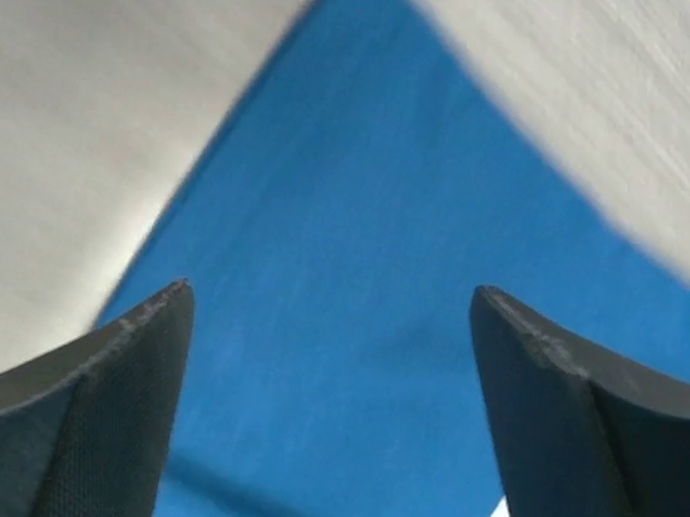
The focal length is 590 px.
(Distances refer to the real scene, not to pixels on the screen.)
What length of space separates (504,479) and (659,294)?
10.09 inches

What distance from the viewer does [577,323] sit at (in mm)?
321

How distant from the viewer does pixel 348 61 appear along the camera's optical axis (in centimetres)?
22.3

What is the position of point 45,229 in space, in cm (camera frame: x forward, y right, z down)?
(21.2, -10.9, -1.1)

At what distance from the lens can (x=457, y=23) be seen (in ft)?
0.757

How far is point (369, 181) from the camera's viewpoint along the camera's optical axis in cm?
24.7

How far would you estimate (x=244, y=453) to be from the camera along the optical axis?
0.926 ft

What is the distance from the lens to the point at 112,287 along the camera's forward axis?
22.9 cm

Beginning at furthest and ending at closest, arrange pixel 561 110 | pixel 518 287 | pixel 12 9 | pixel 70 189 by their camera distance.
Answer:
pixel 518 287
pixel 561 110
pixel 70 189
pixel 12 9

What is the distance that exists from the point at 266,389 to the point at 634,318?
212 mm

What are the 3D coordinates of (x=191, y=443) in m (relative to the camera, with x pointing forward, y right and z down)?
(0.270, -0.070, 0.084)

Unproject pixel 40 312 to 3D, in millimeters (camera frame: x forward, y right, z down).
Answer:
(224, -116, 21)

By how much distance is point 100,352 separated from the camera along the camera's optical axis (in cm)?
9.7

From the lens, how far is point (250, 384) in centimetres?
26.7

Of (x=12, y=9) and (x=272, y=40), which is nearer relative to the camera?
(x=12, y=9)

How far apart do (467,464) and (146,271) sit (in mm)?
213

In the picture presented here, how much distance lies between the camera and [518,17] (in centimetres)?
23.8

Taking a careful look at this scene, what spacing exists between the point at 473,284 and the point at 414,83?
0.105 metres

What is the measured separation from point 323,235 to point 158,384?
136 mm

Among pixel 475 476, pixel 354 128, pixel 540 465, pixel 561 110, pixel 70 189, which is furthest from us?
pixel 475 476

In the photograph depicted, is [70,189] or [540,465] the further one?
[70,189]

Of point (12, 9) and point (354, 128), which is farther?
point (354, 128)

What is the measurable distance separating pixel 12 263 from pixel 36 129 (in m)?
0.051
